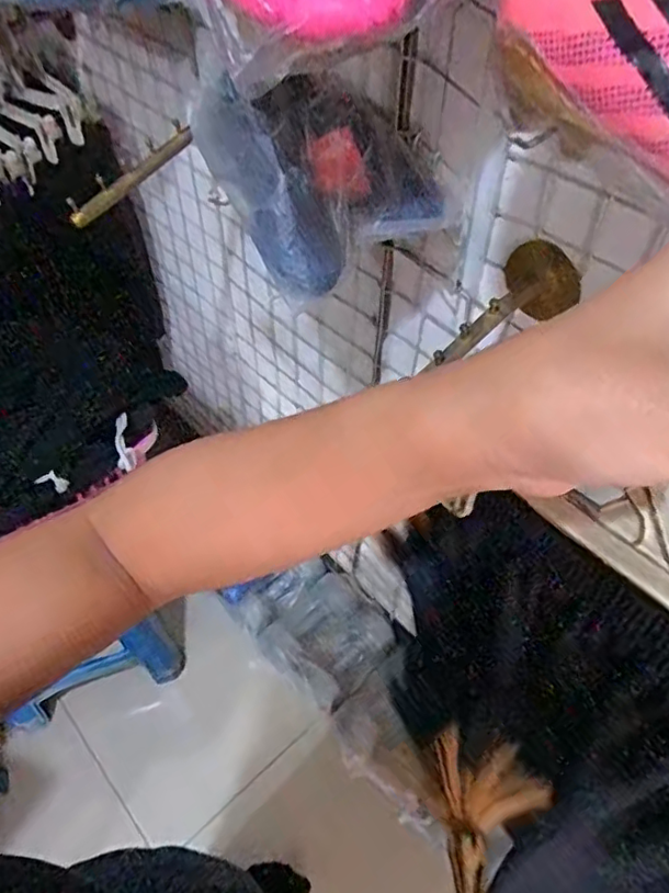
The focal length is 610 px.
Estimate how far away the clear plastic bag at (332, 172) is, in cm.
50.2
